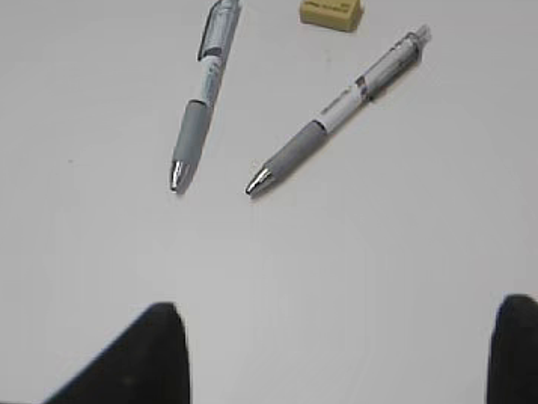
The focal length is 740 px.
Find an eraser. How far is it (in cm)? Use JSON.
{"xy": [326, 8], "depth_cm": 43.4}
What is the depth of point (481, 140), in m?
0.39
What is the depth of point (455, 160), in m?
0.39
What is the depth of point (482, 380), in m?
0.33
